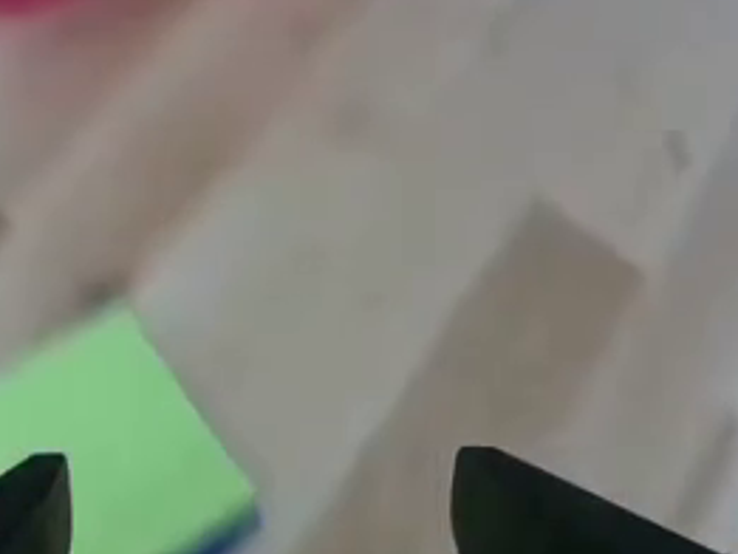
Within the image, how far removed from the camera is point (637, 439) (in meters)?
0.32

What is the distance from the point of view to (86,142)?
0.998ft

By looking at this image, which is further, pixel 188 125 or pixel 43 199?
pixel 188 125

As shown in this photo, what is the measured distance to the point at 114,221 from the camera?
29.7cm

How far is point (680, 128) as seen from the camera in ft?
1.20

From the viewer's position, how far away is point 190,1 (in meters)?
0.33

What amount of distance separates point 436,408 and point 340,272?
54 millimetres

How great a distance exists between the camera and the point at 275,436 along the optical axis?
0.942 ft

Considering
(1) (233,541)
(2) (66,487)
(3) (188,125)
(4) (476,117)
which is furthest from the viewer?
(4) (476,117)

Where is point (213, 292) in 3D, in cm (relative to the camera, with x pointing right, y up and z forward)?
(-5.1, -0.5, 29.8)

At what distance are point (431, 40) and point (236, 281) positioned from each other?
0.12 meters

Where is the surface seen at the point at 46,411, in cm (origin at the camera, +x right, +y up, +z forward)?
(-9.6, -4.0, 26.1)

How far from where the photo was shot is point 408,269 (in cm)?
31.9

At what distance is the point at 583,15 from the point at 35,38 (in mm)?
205

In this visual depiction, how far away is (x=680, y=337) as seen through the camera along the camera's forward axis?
1.104 ft

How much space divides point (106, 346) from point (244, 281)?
0.05 metres

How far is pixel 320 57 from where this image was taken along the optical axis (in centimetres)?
33.9

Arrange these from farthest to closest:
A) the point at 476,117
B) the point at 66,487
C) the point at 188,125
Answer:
the point at 476,117 > the point at 188,125 > the point at 66,487

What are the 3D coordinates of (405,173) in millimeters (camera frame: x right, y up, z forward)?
(11, 36, 331)

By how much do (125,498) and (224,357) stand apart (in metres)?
0.06

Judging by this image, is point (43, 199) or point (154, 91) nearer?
point (43, 199)

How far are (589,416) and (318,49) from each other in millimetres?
158

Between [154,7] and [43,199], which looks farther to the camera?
[154,7]
